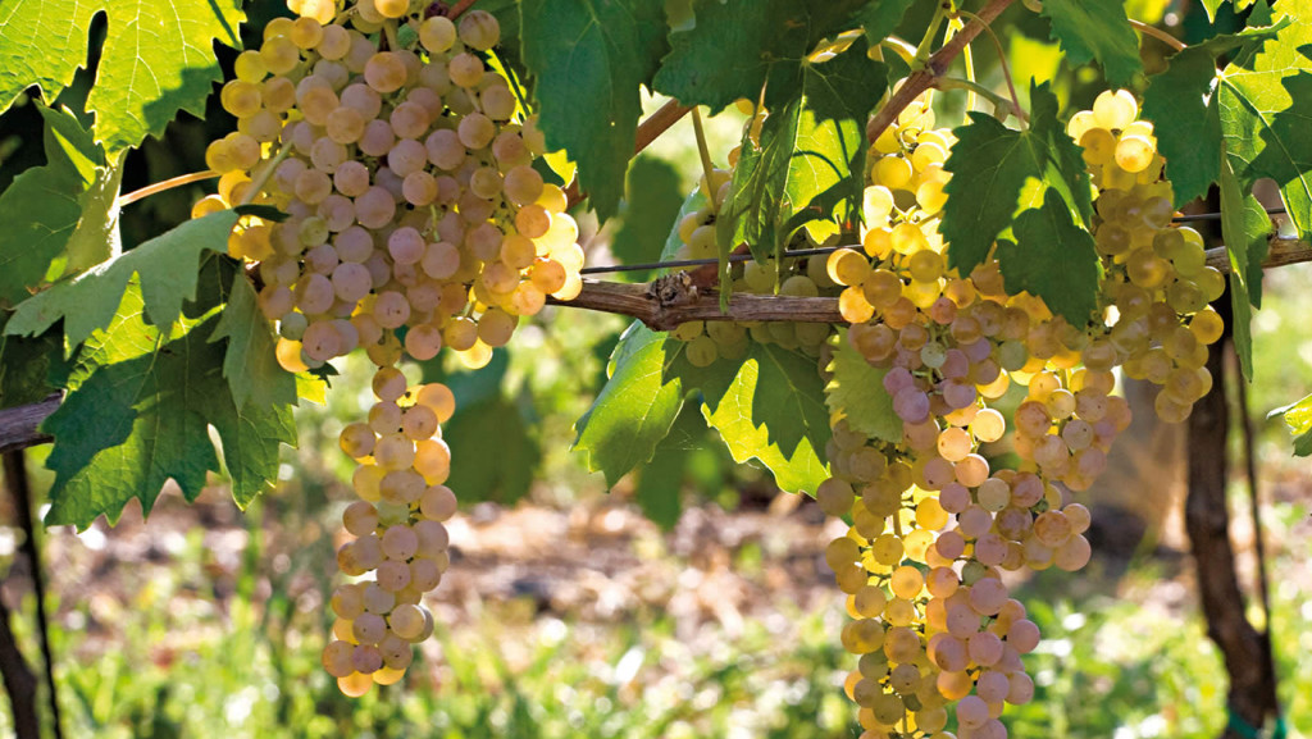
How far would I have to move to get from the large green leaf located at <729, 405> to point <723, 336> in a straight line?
approximately 5.4 cm
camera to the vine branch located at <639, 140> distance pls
approximately 79.3 cm
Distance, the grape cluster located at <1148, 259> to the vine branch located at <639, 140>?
approximately 20.9 cm
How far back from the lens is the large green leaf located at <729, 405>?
approximately 87.0 cm
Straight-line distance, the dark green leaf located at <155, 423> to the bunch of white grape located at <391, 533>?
approximately 11.1 cm
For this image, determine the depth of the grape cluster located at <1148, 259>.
approximately 75.5 cm
